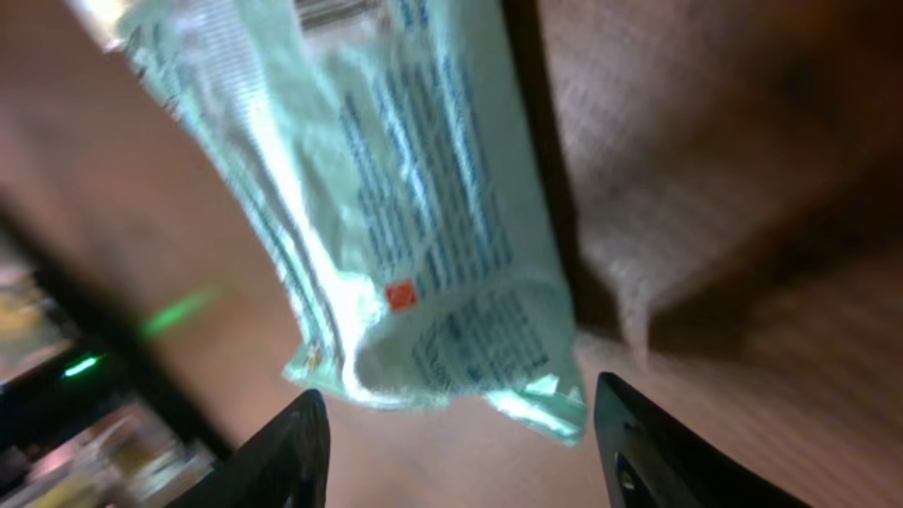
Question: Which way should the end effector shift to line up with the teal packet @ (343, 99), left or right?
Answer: left

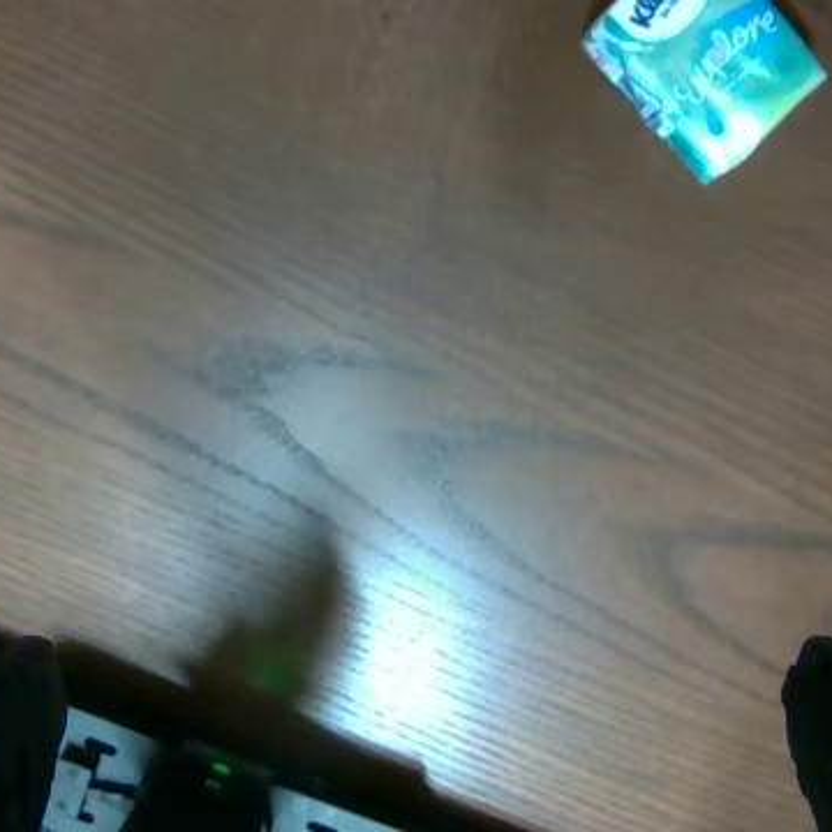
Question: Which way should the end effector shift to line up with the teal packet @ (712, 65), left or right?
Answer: right

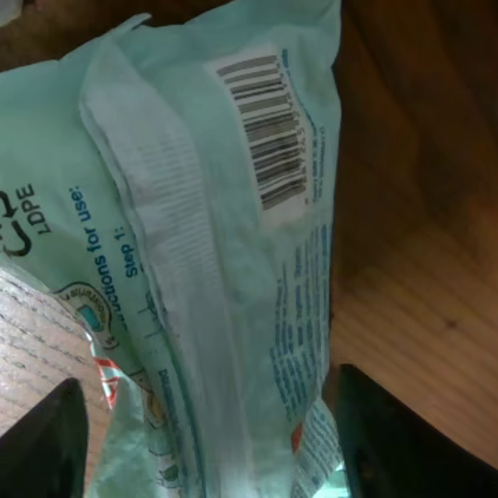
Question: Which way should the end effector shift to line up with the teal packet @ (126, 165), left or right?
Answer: left

